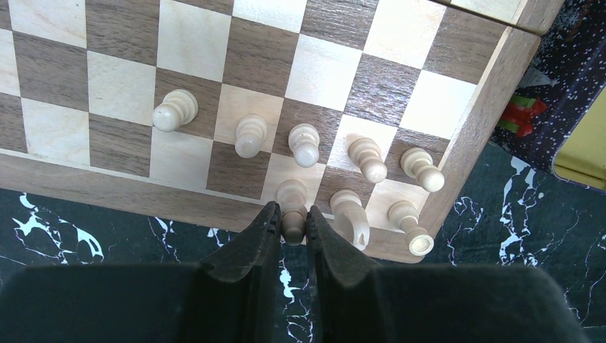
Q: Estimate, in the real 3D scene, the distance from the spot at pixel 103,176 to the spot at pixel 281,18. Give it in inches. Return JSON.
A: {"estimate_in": 4.9}
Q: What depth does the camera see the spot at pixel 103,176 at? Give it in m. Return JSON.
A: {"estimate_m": 0.165}
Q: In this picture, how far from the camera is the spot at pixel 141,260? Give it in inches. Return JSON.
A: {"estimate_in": 8.7}
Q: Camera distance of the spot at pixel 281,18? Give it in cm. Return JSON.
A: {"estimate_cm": 13.6}
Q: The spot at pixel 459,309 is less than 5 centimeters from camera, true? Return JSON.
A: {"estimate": true}
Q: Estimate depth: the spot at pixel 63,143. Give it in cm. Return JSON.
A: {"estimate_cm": 15.7}
